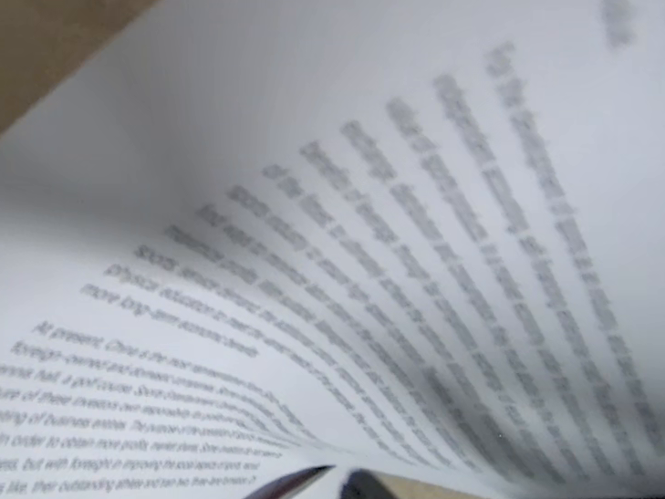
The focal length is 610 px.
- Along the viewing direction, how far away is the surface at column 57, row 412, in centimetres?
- 9.1 cm.
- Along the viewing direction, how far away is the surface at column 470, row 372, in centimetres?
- 13.8 cm.
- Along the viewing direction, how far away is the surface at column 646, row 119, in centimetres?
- 8.3 cm.
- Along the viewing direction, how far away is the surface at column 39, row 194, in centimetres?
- 6.8 cm.
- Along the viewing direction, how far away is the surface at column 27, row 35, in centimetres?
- 6.2 cm.
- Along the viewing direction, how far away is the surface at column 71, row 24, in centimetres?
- 6.6 cm.
